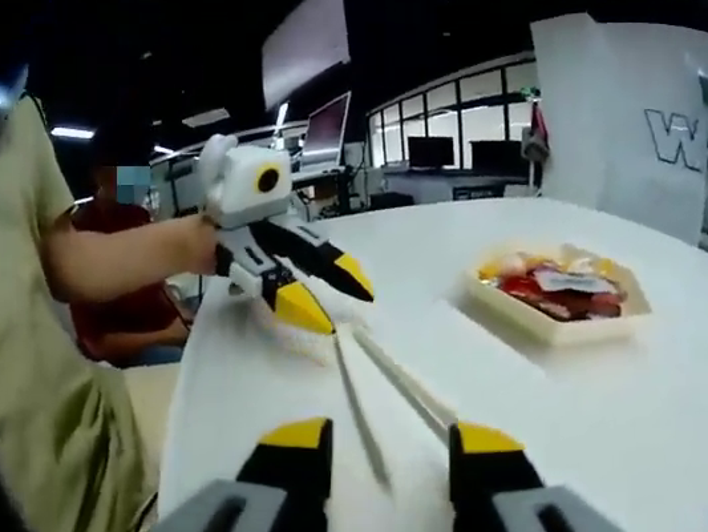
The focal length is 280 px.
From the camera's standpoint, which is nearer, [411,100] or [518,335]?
[518,335]

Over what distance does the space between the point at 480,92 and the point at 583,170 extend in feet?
7.581

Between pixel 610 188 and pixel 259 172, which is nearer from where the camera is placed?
pixel 259 172

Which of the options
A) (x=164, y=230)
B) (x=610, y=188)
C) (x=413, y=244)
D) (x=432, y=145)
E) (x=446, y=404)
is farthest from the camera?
(x=432, y=145)

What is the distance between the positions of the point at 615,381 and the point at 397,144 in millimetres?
5586

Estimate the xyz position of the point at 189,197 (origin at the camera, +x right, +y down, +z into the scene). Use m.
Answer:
(-3.205, -1.384, 4.621)

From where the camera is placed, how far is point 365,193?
327.3 cm

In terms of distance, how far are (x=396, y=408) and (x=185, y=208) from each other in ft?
18.793

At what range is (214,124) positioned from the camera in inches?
183.82

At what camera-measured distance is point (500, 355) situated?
7.12 inches

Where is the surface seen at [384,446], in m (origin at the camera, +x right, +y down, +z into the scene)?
(0.014, 0.098, 0.128)

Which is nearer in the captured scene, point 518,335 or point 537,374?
point 537,374

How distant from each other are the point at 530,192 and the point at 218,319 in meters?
2.693

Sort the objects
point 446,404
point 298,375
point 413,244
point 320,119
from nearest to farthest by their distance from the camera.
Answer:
point 446,404 → point 298,375 → point 413,244 → point 320,119

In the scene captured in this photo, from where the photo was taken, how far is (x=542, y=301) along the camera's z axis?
201mm

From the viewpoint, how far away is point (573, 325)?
150 millimetres

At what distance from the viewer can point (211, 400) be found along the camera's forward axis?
0.172 m

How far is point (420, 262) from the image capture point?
1.226 feet

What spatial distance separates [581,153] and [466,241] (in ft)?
7.533

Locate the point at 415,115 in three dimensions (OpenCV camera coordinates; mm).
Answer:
(1038, -2826, 4547)

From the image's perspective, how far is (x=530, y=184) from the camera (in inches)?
84.40

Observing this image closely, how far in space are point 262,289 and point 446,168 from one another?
10.854 feet

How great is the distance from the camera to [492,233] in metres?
0.479
